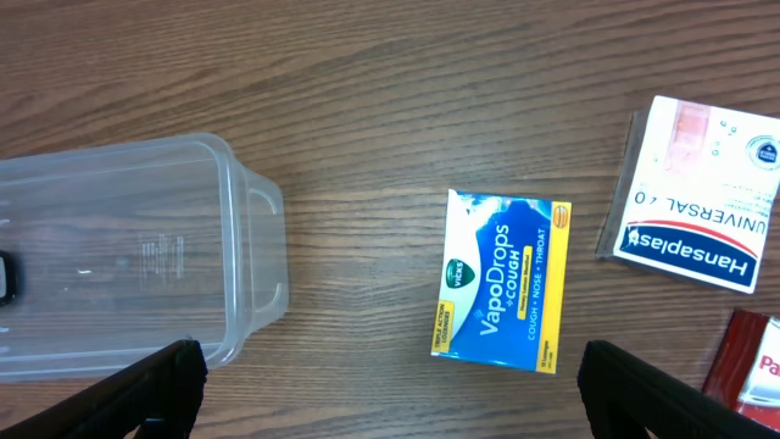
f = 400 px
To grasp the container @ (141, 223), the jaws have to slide left.
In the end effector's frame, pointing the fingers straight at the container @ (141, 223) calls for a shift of 212 millimetres left and 74 millimetres down.
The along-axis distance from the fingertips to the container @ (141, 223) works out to 233 millimetres.
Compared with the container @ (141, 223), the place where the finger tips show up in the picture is lower.
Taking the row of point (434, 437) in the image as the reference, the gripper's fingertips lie above it.
